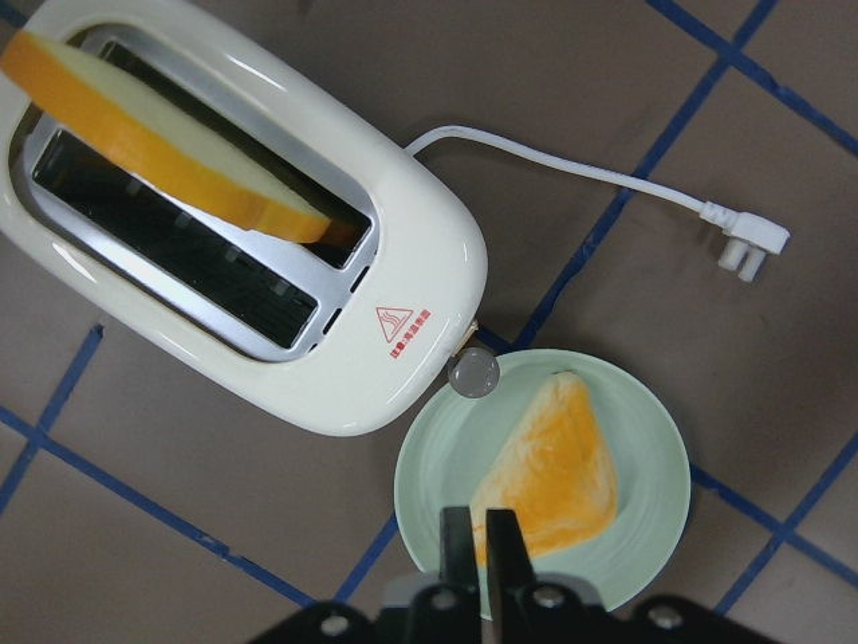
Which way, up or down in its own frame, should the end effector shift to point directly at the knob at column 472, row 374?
Up.
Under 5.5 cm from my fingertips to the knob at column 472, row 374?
Nope.
